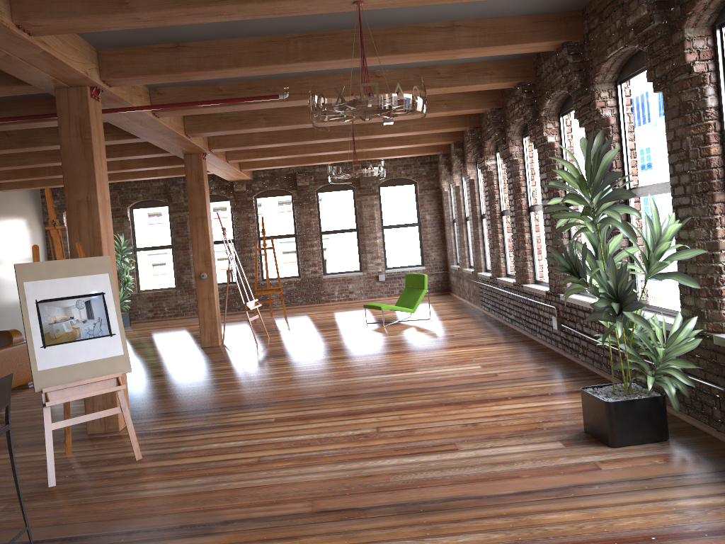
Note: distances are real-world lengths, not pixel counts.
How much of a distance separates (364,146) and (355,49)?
5.87 metres

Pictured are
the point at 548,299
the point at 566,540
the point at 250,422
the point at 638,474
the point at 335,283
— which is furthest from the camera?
the point at 335,283

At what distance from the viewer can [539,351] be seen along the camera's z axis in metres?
7.37

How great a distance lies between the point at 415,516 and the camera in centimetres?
340

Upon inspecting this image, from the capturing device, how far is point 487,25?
5632 mm

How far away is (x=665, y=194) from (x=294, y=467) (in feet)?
11.4

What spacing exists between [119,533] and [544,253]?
19.8ft

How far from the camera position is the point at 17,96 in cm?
684

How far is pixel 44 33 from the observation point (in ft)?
14.2

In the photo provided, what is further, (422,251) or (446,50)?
(422,251)

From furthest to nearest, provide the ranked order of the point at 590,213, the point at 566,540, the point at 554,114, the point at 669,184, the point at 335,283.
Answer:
the point at 335,283, the point at 554,114, the point at 669,184, the point at 590,213, the point at 566,540

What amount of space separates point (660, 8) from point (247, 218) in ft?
38.1

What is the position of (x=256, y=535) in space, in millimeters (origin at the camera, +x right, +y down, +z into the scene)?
(-563, 1557, 3337)

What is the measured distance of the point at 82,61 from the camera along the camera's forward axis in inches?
204

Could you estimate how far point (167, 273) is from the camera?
14904 millimetres

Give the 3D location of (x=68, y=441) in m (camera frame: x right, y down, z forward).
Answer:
(-2.36, 1.59, 5.03)

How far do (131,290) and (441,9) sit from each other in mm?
11055

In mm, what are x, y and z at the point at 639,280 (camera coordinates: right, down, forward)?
(2414, 323, 5462)

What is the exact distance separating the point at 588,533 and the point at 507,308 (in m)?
6.52

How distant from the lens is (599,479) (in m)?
3.66

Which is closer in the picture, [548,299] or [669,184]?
[669,184]

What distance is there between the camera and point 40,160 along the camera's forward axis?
32.4ft

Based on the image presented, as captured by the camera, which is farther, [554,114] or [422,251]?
[422,251]
